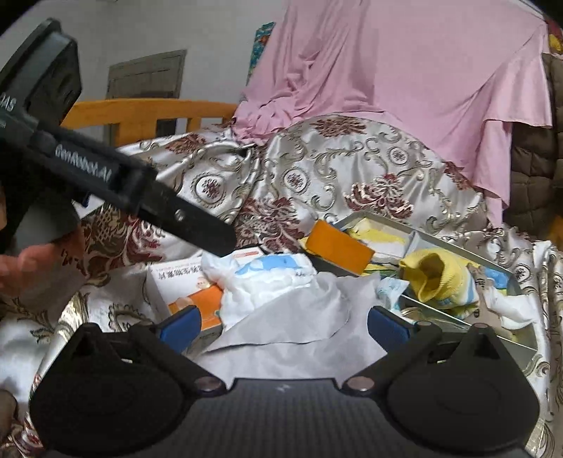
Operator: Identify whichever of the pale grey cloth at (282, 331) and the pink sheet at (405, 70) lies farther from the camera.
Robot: I'd go with the pink sheet.
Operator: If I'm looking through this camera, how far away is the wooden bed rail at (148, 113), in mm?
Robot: The wooden bed rail at (148, 113) sits about 526 millimeters away.
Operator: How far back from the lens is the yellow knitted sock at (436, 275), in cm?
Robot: I'd estimate 25.8 centimeters.
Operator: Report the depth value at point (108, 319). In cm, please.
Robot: The camera is 14.1 centimeters from point (108, 319).
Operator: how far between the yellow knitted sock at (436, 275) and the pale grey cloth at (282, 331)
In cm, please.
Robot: Close to 19.1 centimeters.
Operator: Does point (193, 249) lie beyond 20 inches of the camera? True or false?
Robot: false
